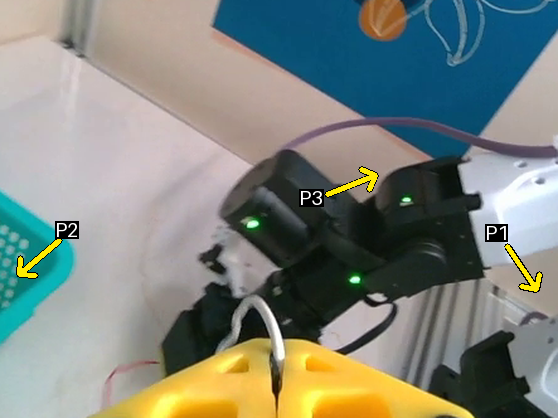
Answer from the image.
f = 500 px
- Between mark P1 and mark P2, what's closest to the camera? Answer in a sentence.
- Looking at mark P1 and mark P2, the camera sits closer to mark P2.
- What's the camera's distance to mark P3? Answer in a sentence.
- The camera is separated from mark P3 by 29.0 in.
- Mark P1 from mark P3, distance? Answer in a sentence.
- As the crow flies, mark P1 to mark P3 is 11.0 in.
